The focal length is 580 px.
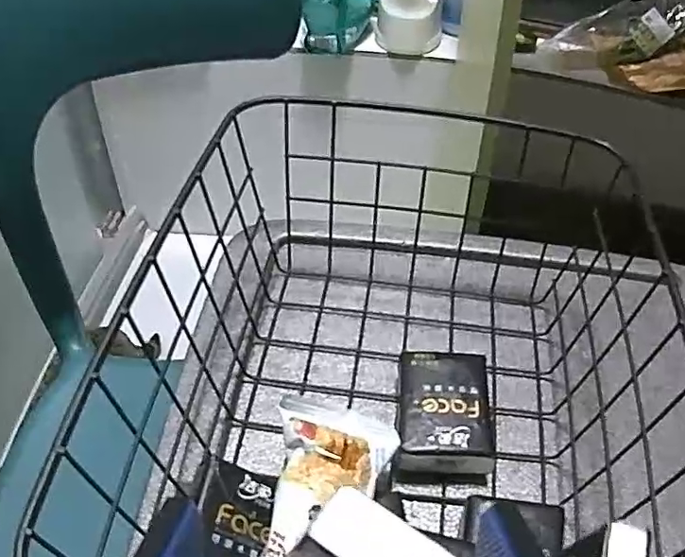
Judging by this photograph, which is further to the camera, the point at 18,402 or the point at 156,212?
the point at 156,212

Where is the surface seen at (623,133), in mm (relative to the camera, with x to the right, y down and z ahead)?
(449, -246, 842)

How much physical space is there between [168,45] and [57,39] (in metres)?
0.064

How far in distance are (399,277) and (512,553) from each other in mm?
284

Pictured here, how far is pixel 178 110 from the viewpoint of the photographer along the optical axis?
0.923m

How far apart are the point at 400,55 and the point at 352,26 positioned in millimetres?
83

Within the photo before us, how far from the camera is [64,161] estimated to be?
2.918 feet

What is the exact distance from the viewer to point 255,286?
36.1cm

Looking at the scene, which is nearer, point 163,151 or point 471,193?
point 471,193

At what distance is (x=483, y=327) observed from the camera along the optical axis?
1.119ft

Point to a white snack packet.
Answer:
(330, 472)

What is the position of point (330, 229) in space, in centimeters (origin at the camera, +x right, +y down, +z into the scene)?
(-0.8, -3.3, 38.9)

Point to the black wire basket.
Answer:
(442, 121)

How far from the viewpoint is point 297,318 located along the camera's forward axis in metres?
0.345

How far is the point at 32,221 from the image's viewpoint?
1.070 feet

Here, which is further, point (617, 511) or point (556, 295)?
point (556, 295)

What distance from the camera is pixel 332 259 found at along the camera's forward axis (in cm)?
38.1

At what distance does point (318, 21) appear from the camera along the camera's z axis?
77.7 cm

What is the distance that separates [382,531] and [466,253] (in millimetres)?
265
